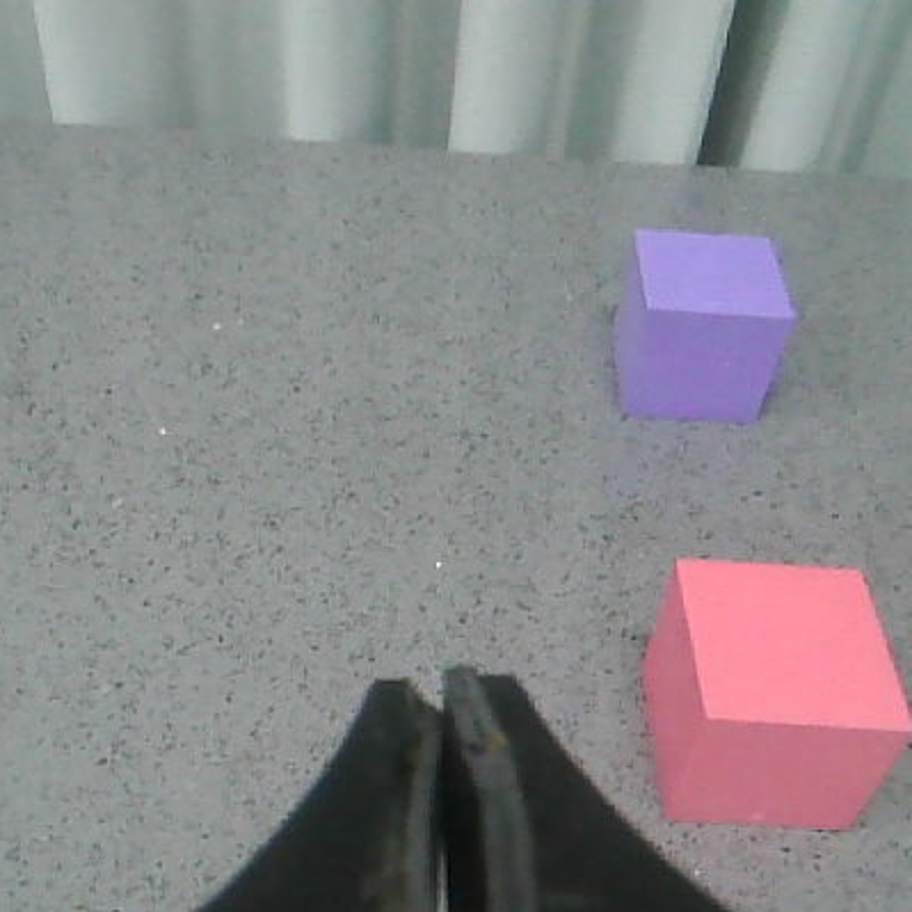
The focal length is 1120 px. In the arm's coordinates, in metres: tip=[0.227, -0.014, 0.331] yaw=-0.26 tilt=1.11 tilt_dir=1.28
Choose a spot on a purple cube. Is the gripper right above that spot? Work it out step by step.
Purple cube: at (702, 321)
Where the gripper would land: below the picture
Offset right in the picture ≈ 0.123 m
Offset up in the picture ≈ 0.309 m
Picture right, in the arm's axes = (cos(yaw), sin(yaw)) = (cos(-0.26), sin(-0.26)) = (0.966, -0.257)
Picture up, in the arm's axes = (-sin(yaw), cos(yaw)) = (0.257, 0.966)
Move = offset right × picture right + offset up × picture up = 0.123 × (0.966, -0.257) + 0.309 × (0.257, 0.966) = (0.198, 0.267) m
Goal = tip + move = (0.227, -0.014) + (0.198, 0.267) = (0.425, 0.253) m
Distance to move = √(0.198² + 0.267²) = 0.332 m
Lined up (within 0.02 m)? 0.332 ≥ 0.02, so no
